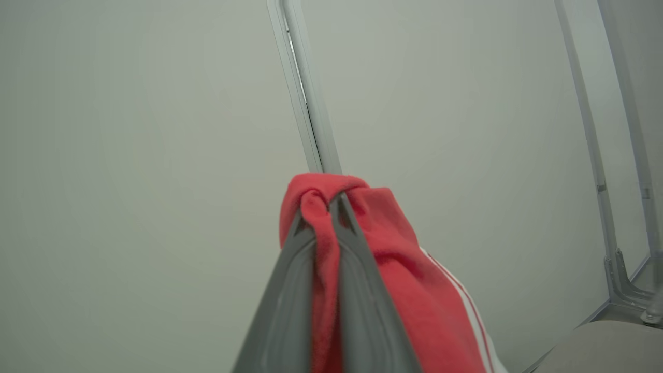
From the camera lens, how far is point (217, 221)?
418 mm

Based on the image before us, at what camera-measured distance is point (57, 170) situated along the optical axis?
351mm

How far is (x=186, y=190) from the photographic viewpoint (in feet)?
1.335

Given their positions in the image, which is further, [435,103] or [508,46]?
[508,46]

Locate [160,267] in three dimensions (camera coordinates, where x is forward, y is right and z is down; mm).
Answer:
(386, -266, 137)

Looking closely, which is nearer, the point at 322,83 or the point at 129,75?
the point at 129,75

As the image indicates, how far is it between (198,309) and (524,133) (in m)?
0.841

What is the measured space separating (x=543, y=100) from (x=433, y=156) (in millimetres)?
417

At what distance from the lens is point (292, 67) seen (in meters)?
0.484

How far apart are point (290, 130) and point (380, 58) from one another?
251 millimetres

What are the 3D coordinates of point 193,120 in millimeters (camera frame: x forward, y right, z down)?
(419, -229, -97)

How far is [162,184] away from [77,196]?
11.5 centimetres

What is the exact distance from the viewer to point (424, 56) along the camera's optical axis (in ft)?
1.864

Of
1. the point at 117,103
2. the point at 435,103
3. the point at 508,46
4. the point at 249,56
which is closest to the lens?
the point at 117,103

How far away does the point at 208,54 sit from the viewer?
0.432 m

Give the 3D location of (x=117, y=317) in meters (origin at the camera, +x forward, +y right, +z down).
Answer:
(0.370, -0.326, 0.211)

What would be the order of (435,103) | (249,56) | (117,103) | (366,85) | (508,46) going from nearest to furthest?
(117,103)
(249,56)
(366,85)
(435,103)
(508,46)

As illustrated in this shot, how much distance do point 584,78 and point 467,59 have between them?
507mm

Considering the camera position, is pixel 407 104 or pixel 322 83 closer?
pixel 322 83

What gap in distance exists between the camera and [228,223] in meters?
0.424

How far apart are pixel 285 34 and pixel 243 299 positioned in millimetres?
494

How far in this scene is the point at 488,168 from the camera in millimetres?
620

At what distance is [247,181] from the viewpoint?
441mm
